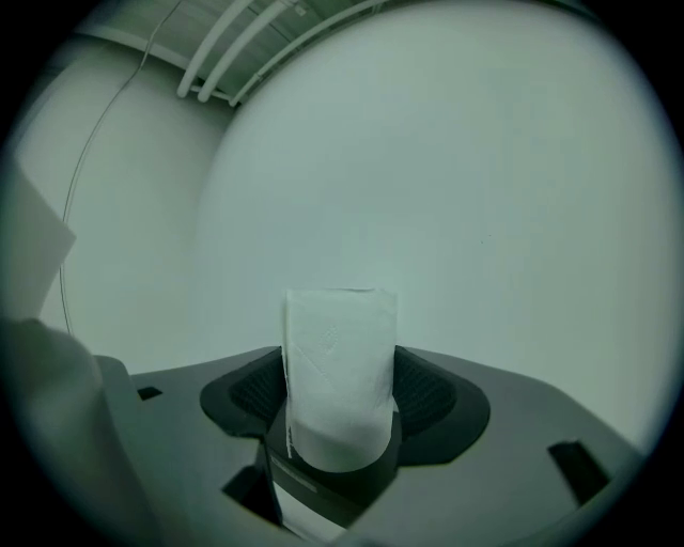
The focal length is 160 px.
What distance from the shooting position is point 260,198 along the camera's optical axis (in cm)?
33.0

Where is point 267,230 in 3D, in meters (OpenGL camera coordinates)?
(-0.150, 0.080, -0.297)

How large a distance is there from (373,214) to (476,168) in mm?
131

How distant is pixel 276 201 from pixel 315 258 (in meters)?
0.17

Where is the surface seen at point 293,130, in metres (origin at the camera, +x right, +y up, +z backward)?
(-0.120, 0.333, -0.304)

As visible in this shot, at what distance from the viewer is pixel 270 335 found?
0.27 metres

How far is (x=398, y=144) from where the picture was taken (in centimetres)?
17.5

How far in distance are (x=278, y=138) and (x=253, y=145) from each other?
168 mm

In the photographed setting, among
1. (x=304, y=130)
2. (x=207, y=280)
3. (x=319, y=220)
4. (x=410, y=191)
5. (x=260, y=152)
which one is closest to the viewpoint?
(x=410, y=191)

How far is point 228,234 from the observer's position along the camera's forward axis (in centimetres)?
40.9

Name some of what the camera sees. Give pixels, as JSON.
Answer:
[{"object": "toilet paper roll", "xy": [340, 374]}]

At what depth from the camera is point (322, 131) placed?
25.1 cm

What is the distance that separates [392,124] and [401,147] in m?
0.05

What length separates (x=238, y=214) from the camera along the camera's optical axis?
38.5 centimetres

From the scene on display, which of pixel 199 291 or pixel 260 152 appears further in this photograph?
pixel 199 291

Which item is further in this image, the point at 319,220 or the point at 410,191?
the point at 319,220

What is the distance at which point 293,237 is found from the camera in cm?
25.5

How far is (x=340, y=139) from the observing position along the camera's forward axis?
0.23 metres
